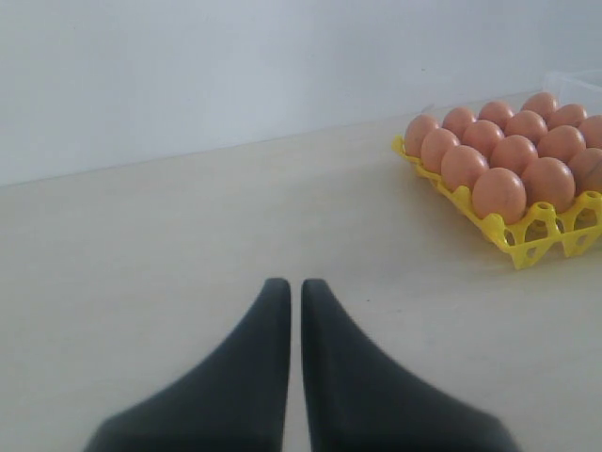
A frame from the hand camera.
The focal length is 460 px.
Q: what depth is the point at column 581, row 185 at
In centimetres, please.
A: 39.7 cm.
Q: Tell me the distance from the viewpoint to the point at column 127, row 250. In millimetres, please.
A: 483 mm.
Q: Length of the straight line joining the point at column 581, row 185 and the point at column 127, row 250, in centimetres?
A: 43.1 cm.
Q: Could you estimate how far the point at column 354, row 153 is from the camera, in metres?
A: 0.629 m.
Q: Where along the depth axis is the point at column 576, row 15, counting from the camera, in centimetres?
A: 73.8 cm.
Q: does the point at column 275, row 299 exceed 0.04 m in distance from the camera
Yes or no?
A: Yes.
